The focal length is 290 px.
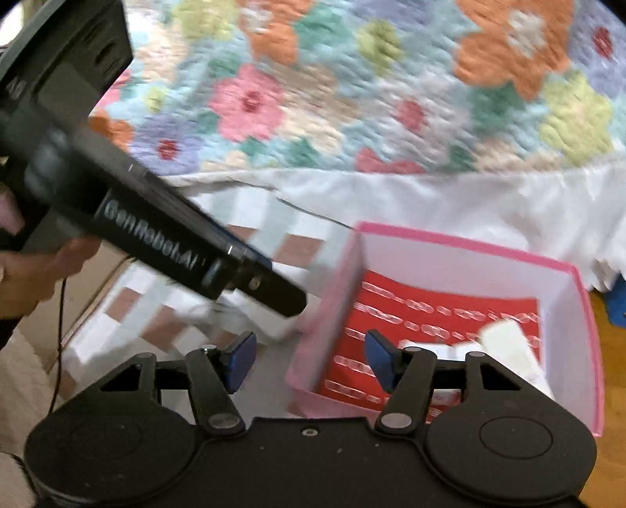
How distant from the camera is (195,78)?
0.422 metres

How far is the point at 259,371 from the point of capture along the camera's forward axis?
13.30 inches

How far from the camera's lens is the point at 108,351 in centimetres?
38.0

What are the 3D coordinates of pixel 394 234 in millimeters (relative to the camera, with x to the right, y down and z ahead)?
(98, -40, 323)

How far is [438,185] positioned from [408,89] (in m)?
0.144

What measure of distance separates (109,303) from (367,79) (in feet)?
1.843

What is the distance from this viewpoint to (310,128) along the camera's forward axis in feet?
1.391

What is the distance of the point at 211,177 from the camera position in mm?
530

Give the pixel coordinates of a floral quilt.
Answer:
(352,97)

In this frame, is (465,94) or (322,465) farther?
(465,94)

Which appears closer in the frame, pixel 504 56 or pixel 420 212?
pixel 504 56

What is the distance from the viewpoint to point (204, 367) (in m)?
0.081

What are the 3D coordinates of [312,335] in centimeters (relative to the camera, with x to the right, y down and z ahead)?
(0.3, 5.7, 24.6)

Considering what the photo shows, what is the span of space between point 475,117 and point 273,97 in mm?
328

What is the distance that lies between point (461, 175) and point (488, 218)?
81 millimetres

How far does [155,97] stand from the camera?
0.435m

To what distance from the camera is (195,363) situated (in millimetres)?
83

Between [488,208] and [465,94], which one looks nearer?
[465,94]
